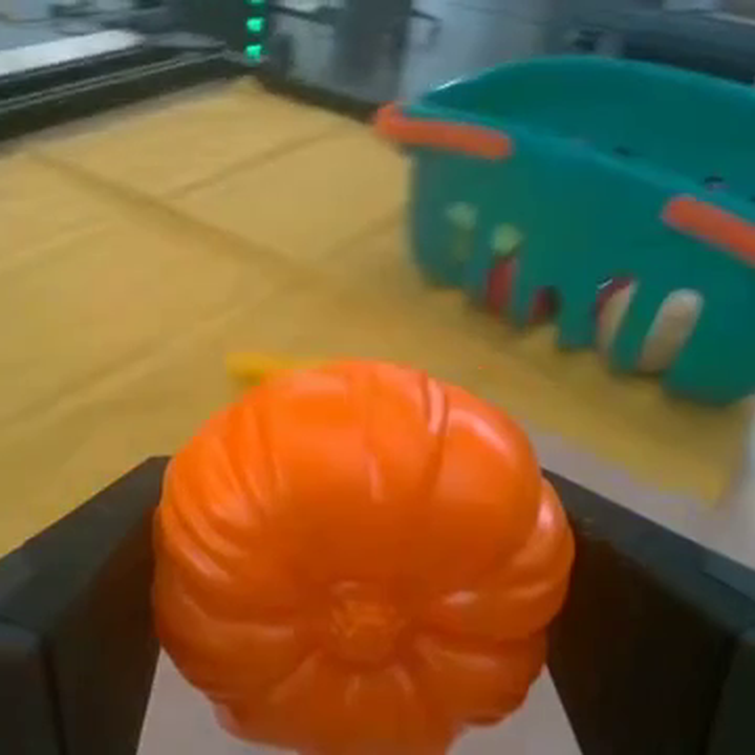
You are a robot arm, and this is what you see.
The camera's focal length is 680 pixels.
Check whether the orange pumpkin sits less than 4.3 centimeters away from the jaw tips.
A. Yes
B. No
A

